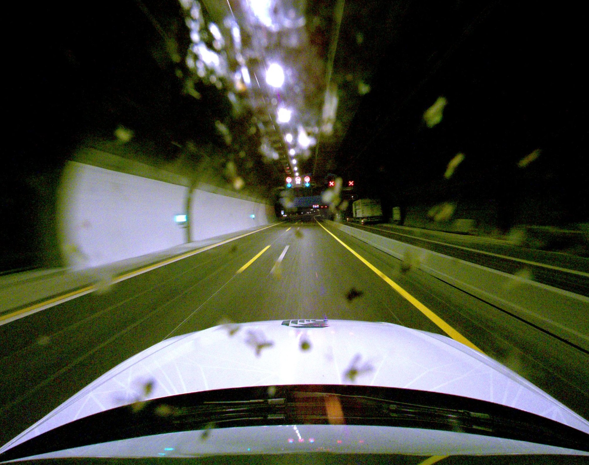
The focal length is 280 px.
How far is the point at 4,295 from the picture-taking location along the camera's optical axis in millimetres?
5706

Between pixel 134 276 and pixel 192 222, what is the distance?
9324mm

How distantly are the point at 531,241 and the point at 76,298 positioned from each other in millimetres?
13920

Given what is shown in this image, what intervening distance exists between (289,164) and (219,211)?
13788 mm

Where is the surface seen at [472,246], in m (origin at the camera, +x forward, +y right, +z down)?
(11.70, 7.35, 0.57)

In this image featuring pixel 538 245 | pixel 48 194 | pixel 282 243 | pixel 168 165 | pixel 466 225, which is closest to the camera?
pixel 48 194

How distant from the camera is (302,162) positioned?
35296 millimetres

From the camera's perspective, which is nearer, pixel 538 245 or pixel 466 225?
pixel 538 245

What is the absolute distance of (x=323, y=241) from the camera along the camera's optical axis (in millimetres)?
15822

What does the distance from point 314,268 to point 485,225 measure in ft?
43.5

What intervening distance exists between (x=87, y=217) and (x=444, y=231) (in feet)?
62.2

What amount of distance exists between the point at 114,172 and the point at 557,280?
40.3 feet

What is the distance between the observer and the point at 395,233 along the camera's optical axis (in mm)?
19517

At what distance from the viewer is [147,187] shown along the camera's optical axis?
11.5m

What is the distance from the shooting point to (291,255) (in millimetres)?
10428

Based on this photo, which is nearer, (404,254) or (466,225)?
(404,254)

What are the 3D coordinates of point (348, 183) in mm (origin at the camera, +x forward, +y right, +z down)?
(39125, 7542, -6826)

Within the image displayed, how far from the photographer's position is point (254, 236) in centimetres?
1972

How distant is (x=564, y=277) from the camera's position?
619 cm

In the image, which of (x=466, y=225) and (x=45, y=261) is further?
(x=466, y=225)

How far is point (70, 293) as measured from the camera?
5.82m

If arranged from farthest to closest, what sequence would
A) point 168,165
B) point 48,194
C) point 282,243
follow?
point 282,243
point 168,165
point 48,194

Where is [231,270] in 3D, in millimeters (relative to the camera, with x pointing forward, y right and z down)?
(7957, -1741, 1017)
